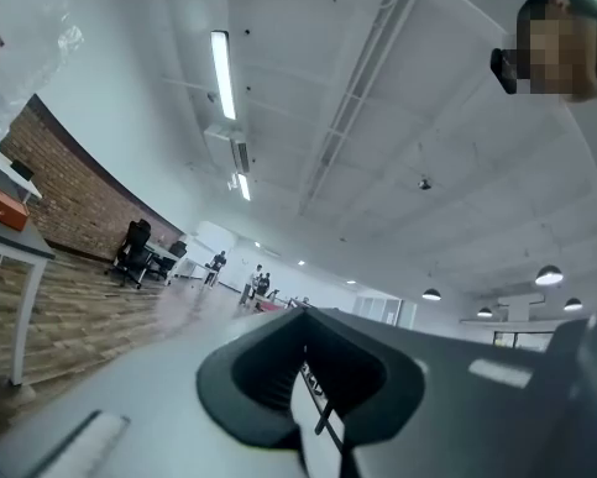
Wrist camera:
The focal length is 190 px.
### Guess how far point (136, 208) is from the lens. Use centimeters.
roughly 264.3 centimeters

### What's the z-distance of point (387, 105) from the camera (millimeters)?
roughly 1752 millimeters

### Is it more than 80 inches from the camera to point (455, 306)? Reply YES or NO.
YES

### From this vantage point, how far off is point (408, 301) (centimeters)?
roughly 470.6 centimeters

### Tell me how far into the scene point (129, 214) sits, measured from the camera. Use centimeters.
roughly 252.4 centimeters

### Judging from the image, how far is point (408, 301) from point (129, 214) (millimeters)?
roughly 6654 millimeters

